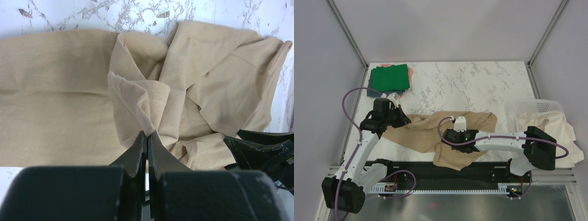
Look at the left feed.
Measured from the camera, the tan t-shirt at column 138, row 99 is 15.8 centimeters away.
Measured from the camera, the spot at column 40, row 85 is 21.7 centimeters away.
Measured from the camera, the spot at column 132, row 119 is 17.2 centimeters away.
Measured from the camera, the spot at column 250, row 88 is 42.0 centimeters away.
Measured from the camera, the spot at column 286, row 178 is 25.8 centimeters away.
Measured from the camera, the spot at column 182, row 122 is 33.8 centimeters away.
